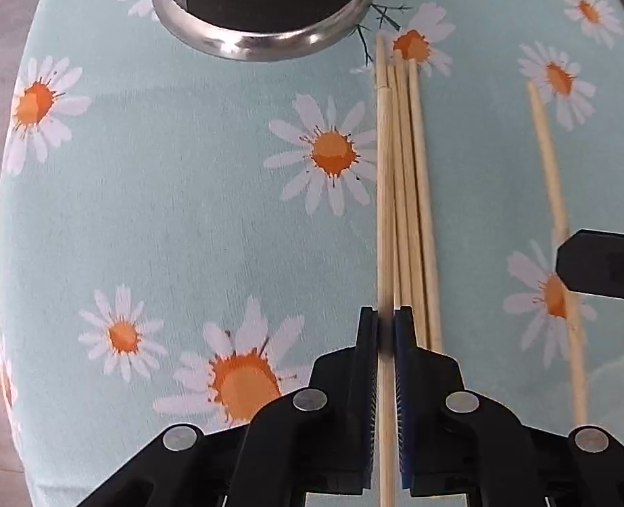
Let me know the depth of pixel (x=120, y=216). Give it in cm.
Answer: 16.1 cm
the depth at pixel (x=66, y=30) in cm?
Answer: 16.7 cm
Depth of pixel (x=549, y=455) from the viewer in cm?
Answer: 6.5 cm
From where the camera stands, is pixel (x=422, y=104) or pixel (x=186, y=318) closer?
Answer: pixel (x=186, y=318)
What is the distance between the camera and pixel (x=526, y=309) in cm?
Answer: 18.1 cm
Please verify whether the lens is less than 40 cm from pixel (x=510, y=126).
Answer: yes
